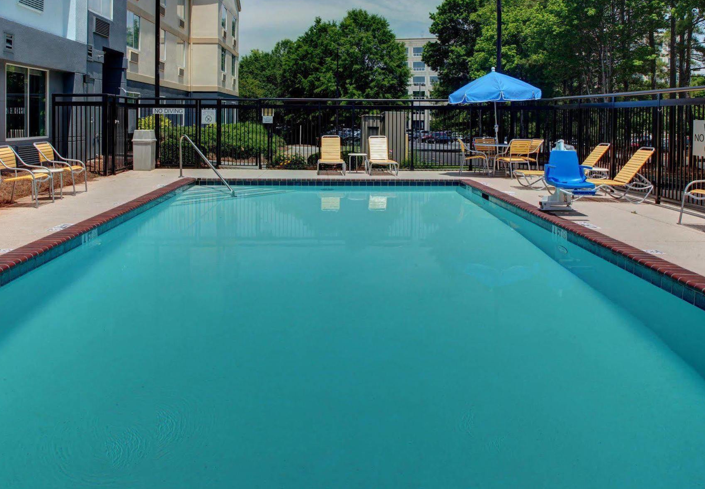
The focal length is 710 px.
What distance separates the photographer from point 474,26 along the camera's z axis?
1969 inches

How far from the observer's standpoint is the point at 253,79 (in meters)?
75.7

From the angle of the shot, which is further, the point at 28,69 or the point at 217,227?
the point at 28,69

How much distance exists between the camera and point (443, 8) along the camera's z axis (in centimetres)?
5038

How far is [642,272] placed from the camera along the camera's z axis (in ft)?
22.1

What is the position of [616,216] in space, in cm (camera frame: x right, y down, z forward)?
(371, -40, 1011)

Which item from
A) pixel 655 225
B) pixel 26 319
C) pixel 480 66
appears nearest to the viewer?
pixel 26 319

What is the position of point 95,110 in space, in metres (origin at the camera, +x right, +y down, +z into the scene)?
(-6.72, -3.49, 18.59)

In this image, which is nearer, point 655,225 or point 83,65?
point 655,225

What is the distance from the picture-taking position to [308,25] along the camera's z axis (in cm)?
5492

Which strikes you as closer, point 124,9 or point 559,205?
point 559,205

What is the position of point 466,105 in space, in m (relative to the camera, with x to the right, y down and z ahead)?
(3.06, -3.73, 19.24)

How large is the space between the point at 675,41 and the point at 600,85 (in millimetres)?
4088

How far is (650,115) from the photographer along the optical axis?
1241 centimetres

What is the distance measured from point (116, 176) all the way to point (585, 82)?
1265 inches

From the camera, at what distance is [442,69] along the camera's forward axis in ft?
168

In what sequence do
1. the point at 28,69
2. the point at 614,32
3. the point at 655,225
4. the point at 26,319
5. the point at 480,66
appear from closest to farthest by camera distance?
the point at 26,319 < the point at 655,225 < the point at 28,69 < the point at 614,32 < the point at 480,66

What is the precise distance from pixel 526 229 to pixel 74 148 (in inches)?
487

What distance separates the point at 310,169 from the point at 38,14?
7.39 m

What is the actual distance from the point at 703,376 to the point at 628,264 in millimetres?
2671

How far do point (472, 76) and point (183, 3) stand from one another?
18451 millimetres

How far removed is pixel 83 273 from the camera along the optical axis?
23.3ft

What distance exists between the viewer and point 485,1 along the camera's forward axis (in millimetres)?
50705
